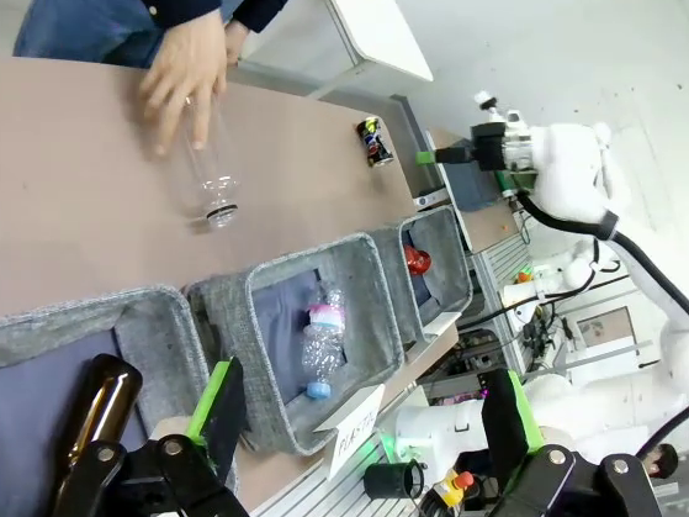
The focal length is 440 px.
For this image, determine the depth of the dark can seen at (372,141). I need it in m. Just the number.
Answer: 1.104
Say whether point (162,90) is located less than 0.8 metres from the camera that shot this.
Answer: Yep.
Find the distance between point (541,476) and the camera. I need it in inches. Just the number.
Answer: 3.3
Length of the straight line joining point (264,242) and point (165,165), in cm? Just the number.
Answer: 19.5
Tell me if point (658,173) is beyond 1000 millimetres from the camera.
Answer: Yep.
